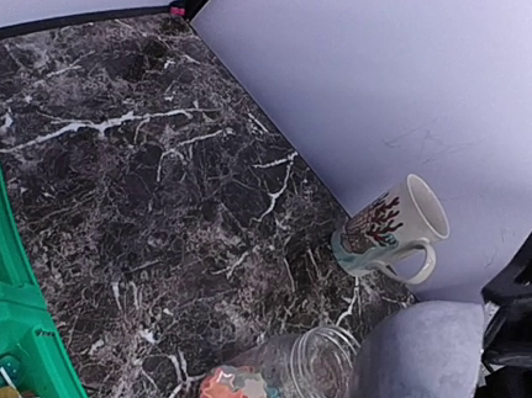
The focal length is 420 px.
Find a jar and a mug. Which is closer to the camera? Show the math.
Jar: pixel (282, 391), depth: about 26.2 cm
Mug: pixel (405, 222), depth: about 49.7 cm
Compare the depths: 26.2 < 49.7
Answer: jar
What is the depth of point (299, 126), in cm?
67.8
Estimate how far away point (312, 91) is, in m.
0.643
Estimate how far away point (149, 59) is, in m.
0.460
